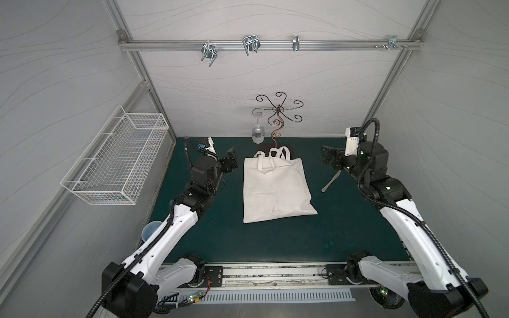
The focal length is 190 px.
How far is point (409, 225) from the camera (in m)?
0.436
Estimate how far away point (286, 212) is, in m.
0.875
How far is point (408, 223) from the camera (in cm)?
43.7
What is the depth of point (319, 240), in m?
0.847
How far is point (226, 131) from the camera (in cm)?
121.3
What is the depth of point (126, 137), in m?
0.779
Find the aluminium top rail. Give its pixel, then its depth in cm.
(124, 44), 78.1 cm
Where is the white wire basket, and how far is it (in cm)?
(115, 168), 69.7 cm
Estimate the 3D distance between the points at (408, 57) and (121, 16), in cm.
121.0
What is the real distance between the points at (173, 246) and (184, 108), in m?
0.805
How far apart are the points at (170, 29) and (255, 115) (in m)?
0.491
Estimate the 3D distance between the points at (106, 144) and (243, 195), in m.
0.584
